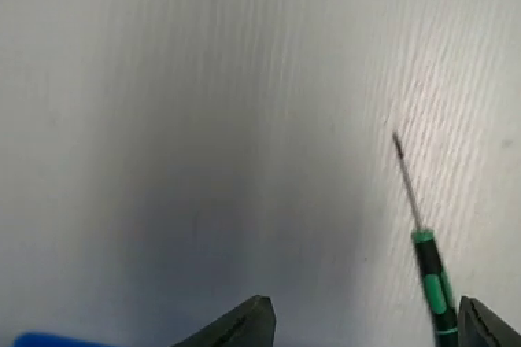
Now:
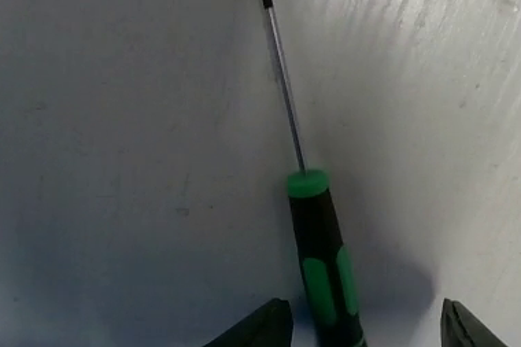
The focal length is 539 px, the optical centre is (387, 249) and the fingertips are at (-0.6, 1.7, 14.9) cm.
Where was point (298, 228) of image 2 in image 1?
[421, 257]
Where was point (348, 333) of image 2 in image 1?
[447, 315]
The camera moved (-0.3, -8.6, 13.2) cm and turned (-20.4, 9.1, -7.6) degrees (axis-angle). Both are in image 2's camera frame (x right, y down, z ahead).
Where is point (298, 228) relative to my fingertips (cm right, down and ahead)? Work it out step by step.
In image 1: (421, 257)
Lens distortion: small
With the camera's turn undone = (421, 257) rotated by (20.4, -9.1, 7.6) degrees = (346, 56)
Parallax in y = 56 - 228 = -172 px
Pixels from centre = 56 - 249 = -193 px
Depth = (focal length × move down - pixels from centre × move ahead) / parallax = (539 × (-8.6) - (-193) × 13.2) / (-172) = (-4635.4 - (-2547.6)) / (-172) = -2087.8 / (-172) = 12.1 cm
Right of the camera = (x - centre x) × depth / focal length = (298 - 387) × 12.1 / 539 = -2.0 cm
Down from the camera = (y - centre y) × depth / focal length = (228 - 249) × 12.1 / 539 = -0.5 cm
From the fingertips = (right, down, depth) - fingertips = (-2.0, -0.5, 12.1) - (-0.6, 1.7, 14.9) = (-1.4, -2.2, -2.8) cm
Would the fingertips close on that exact spot? no
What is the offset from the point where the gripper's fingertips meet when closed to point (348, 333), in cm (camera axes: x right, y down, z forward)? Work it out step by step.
In image 1: (447, 315)
Lens distortion: small
With the camera's turn undone = (447, 315) rotated by (20.4, -9.1, 7.6) degrees = (364, 122)
Parallax in y = 122 - 333 = -211 px
Pixels from centre = 122 - 249 = -127 px
Depth = (focal length × move down - pixels from centre × move ahead) / parallax = (539 × (-8.6) - (-127) × 13.2) / (-211) = (-4635.4 - (-1676.4)) / (-211) = -2959 / (-211) = 14.0 cm
Right of the camera = (x - centre x) × depth / focal length = (348 - 387) × 14.0 / 539 = -1.0 cm
Down from the camera = (y - centre y) × depth / focal length = (333 - 249) × 14.0 / 539 = 2.2 cm
From the fingertips = (right, down, depth) - fingertips = (-1.0, 2.2, 14.0) - (-0.6, 1.7, 14.9) = (-0.4, 0.5, -0.9) cm
Would the fingertips close on that exact spot? yes
